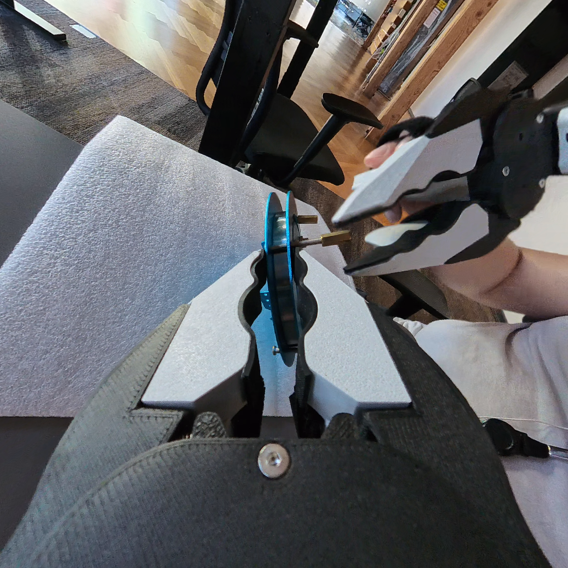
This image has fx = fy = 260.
range to the brass standoff at column 334, row 237	14.0 centimeters.
lens-to-pixel column 211, row 304 distance	9.5 centimeters.
est. distance pixel column 426, row 61 to the brass standoff at column 334, row 237	350.5 centimeters.
pixel column 221, row 284 camera range	10.5 centimeters.
pixel column 513, row 181 z distance from camera	16.3 centimeters.
pixel column 426, row 61 distance to camera	253.5 centimeters.
depth at pixel column 190, row 64	194.3 centimeters.
